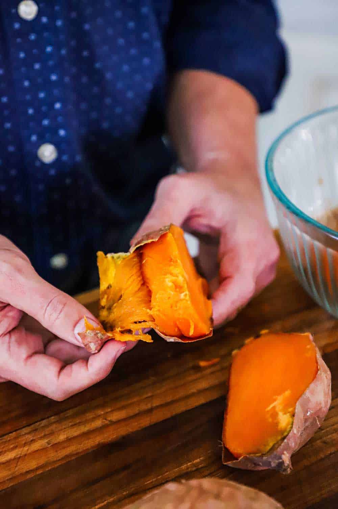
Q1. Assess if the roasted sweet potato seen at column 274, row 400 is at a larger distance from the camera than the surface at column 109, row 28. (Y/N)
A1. N.

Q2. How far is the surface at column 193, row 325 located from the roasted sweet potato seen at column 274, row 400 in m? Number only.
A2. 0.074

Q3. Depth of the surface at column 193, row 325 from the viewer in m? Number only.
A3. 0.489

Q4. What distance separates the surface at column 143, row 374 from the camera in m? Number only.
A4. 0.526

